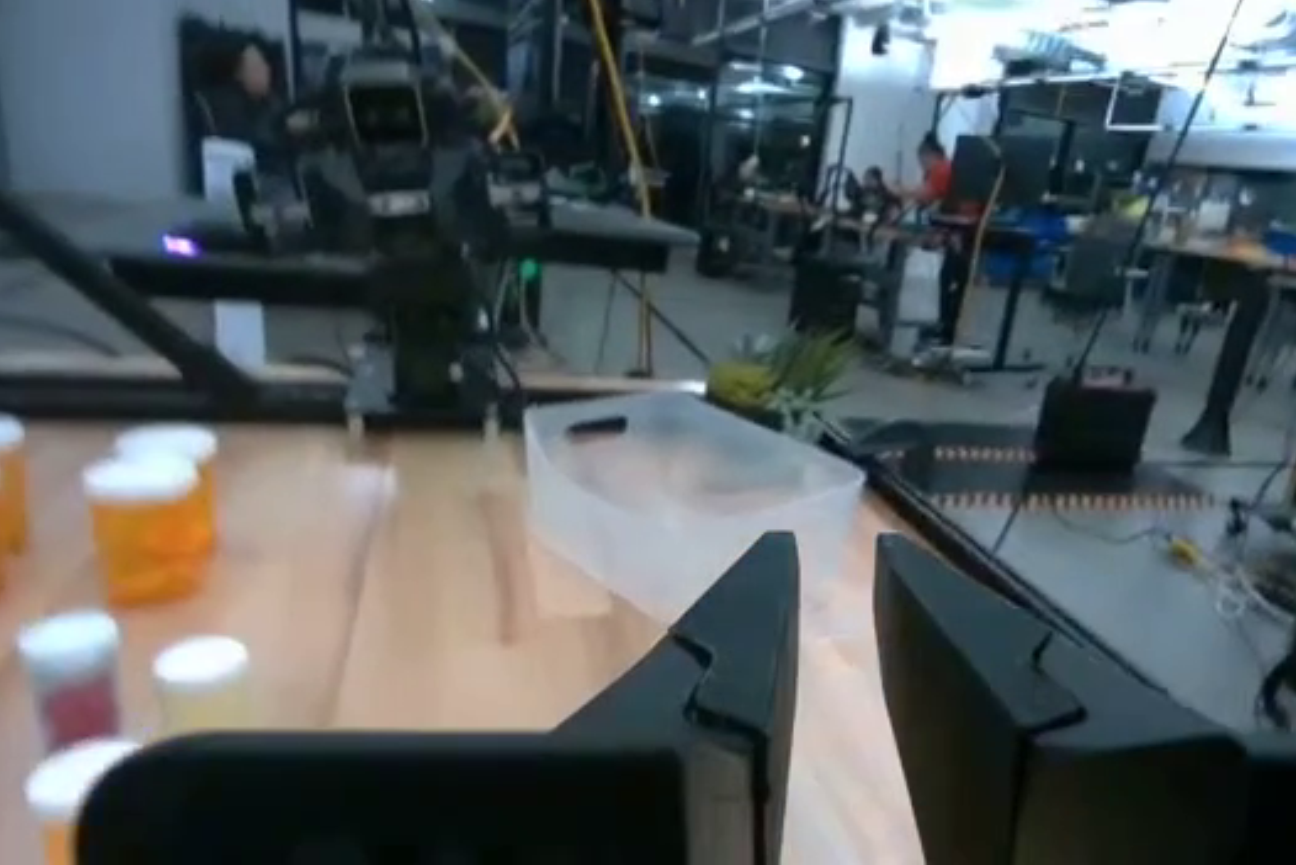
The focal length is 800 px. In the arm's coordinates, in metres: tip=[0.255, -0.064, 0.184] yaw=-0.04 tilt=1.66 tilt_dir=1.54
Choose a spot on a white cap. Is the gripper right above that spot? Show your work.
White cap: at (70, 770)
Going straight down, the gripper lands: below the picture
Offset right in the picture ≈ -0.194 m
Offset up in the picture ≈ 0.092 m
Picture right, in the arm's axes = (cos(yaw), sin(yaw)) = (cos(-0.04), sin(-0.04)) = (0.999, -0.040)
Picture up, in the arm's axes = (-sin(yaw), cos(yaw)) = (0.040, 0.999)
Move = offset right × picture right + offset up × picture up = -0.194 × (0.999, -0.040) + 0.092 × (0.040, 0.999) = (-0.190, 0.100) m
Goal = tip + move = (0.255, -0.064) + (-0.190, 0.100) = (0.065, 0.036) m
Length of the move = √((-0.190)² + 0.100²) = 0.215 m
Lined up (within 0.02 m)? 0.215 ≥ 0.02, so no
